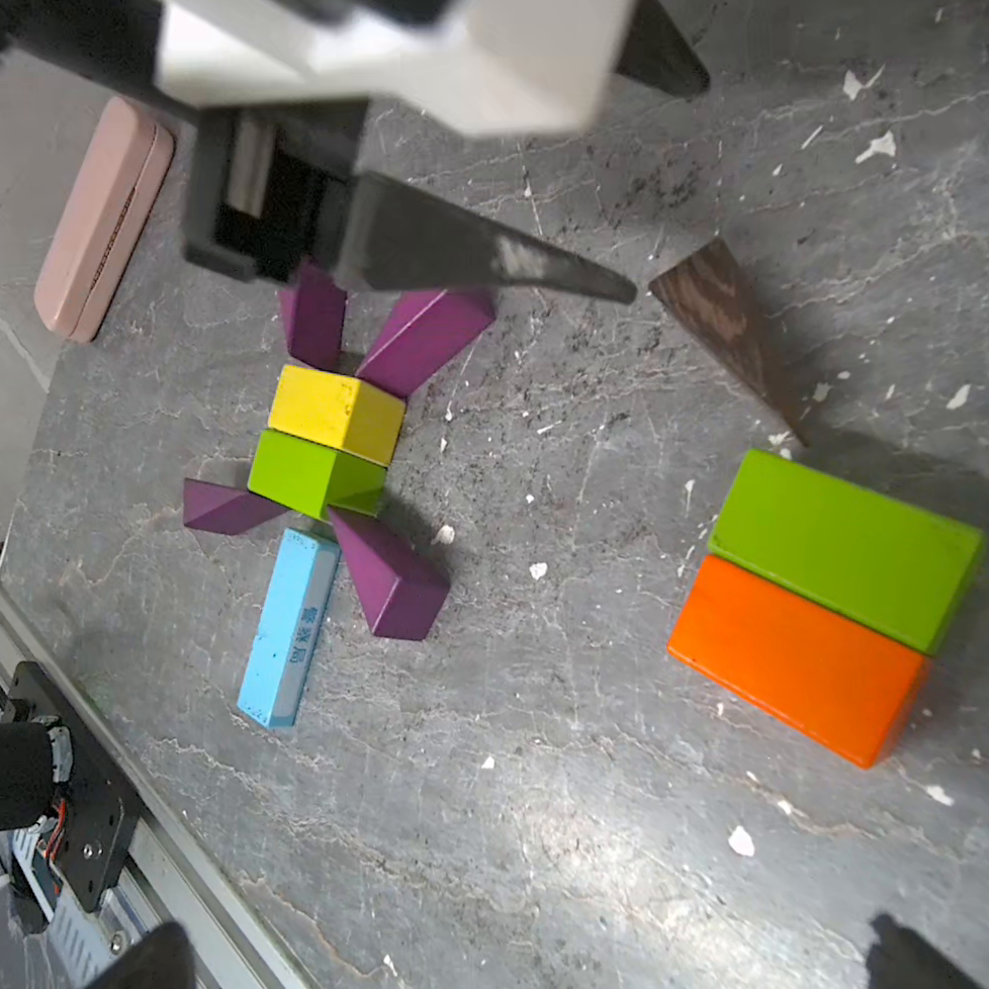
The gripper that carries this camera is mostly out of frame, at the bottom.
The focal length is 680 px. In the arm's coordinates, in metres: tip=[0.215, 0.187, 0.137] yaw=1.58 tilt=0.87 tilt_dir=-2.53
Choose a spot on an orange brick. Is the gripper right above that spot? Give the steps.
Orange brick: pixel (795, 657)
Spot straight below the gripper: (786, 839)
Error right in the image ≈ 0.013 m
Error up in the image ≈ 0.046 m
Image right, in the arm's axes = (cos(yaw), sin(yaw)) = (cos(1.58), sin(1.58)) = (-0.009, 1.000)
Image up, in the arm's axes = (-sin(yaw), cos(yaw)) = (-1.000, -0.009)
Move = error right × image right + error up × image up = 0.013 × (-0.009, 1.000) + 0.046 × (-1.000, -0.009) = (-0.046, 0.013) m
Target = tip + move = (0.215, 0.187) + (-0.046, 0.013) = (0.169, 0.200) m
Length of the move = √((-0.046)² + 0.013²) = 0.048 m
Lined up (within 0.02 m)? 0.048 ≥ 0.02, so no
